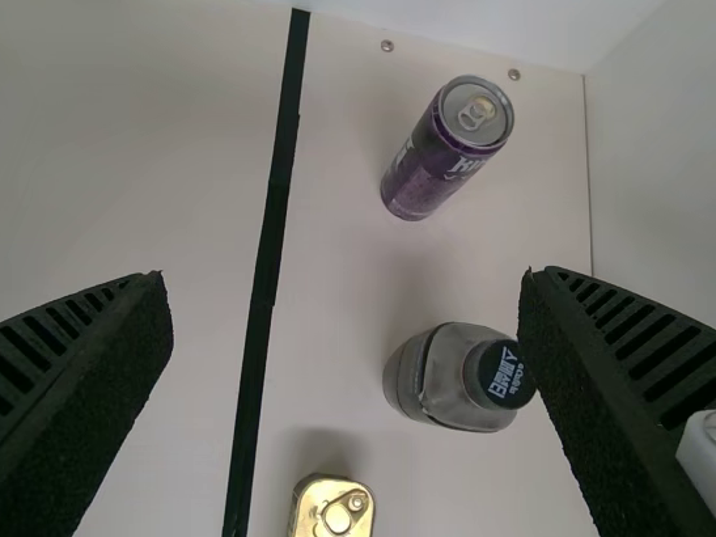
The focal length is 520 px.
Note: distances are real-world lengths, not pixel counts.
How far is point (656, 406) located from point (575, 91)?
22.01 inches

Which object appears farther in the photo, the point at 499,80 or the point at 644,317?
the point at 499,80

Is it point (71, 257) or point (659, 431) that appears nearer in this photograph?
point (659, 431)

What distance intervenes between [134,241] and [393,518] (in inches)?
11.89

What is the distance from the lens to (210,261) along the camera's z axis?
1.401 ft

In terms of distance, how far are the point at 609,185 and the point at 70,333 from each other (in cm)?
50.9

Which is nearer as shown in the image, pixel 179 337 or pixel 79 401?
pixel 79 401

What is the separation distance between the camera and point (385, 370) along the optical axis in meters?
0.43

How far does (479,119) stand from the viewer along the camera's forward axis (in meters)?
0.33

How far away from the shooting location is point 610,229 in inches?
19.03

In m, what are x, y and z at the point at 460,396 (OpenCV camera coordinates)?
(0.060, 0.075, 0.303)

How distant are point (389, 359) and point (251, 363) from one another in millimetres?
112

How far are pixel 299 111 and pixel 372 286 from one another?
174mm

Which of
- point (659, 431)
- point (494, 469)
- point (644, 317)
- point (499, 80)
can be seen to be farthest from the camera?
point (499, 80)

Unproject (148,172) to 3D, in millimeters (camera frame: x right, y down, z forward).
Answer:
(-174, -80, 433)

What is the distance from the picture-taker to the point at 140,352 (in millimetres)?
101

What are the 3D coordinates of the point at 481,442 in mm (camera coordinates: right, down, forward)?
(105, 148, 439)

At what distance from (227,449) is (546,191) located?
0.38m

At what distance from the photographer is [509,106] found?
1.116 feet

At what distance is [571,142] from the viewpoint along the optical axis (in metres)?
0.53

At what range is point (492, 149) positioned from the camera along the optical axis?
0.33 meters

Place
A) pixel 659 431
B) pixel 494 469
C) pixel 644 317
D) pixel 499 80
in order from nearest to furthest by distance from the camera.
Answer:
1. pixel 659 431
2. pixel 644 317
3. pixel 494 469
4. pixel 499 80

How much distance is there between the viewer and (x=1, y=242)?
1.311 ft
